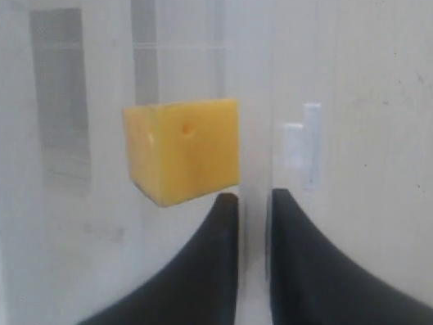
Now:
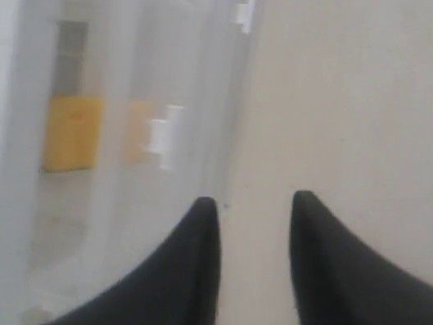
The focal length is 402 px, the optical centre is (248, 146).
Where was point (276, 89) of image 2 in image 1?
[305, 62]
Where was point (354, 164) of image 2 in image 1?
[402, 132]
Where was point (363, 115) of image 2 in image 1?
[407, 76]
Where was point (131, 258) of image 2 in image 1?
on the gripper
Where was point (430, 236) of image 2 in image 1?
out of view
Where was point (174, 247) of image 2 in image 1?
on the gripper
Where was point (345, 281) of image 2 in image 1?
on the gripper
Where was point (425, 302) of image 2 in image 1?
on the gripper
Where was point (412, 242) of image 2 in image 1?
out of view
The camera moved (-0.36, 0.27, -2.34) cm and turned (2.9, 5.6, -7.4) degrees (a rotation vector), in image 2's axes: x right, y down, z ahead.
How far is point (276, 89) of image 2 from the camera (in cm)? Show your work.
In image 1: (305, 62)
Lens distortion: small
Without the rotation = (305, 62) rotated by (-2.9, -5.6, 7.4) degrees = (274, 89)
Disparity in x = 274 − 276 = -2 px, too small to triangulate
Estimated depth ≈ 35.2 cm
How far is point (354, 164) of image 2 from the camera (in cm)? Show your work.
In image 1: (402, 132)
Lens distortion: small
Without the rotation = (402, 132) rotated by (-2.9, -5.6, 7.4) degrees = (358, 169)
Disparity in y = 169 − 164 = 5 px, too small to triangulate
Estimated depth ≈ 33.2 cm
